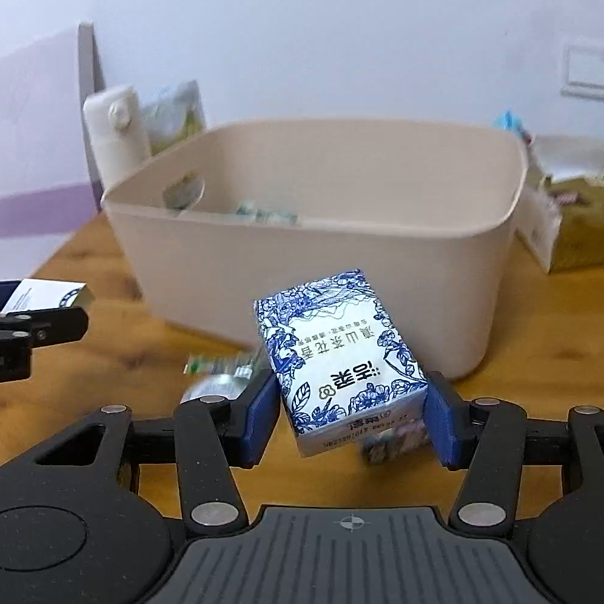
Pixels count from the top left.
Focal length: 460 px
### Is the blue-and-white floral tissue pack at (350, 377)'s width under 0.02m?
no

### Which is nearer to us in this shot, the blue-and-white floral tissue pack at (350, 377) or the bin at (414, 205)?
blue-and-white floral tissue pack

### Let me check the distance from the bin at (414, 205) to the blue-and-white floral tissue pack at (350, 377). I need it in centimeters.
30.4

